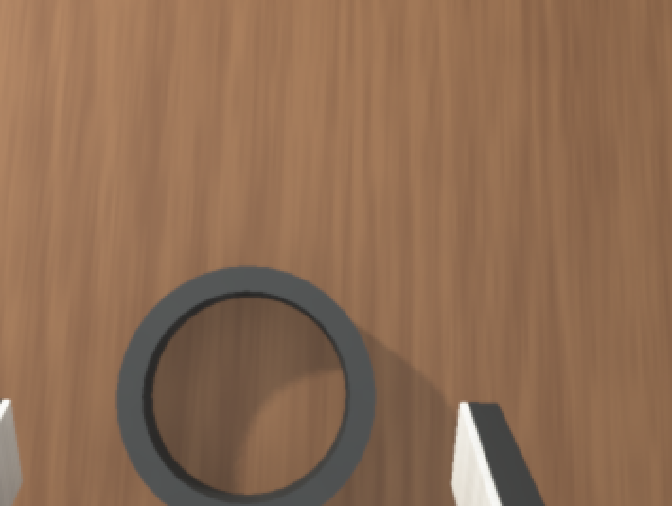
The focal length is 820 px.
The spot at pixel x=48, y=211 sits 13 in from the camera.
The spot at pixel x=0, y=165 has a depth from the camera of 13 in.
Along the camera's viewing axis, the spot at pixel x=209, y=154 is 13 in out.
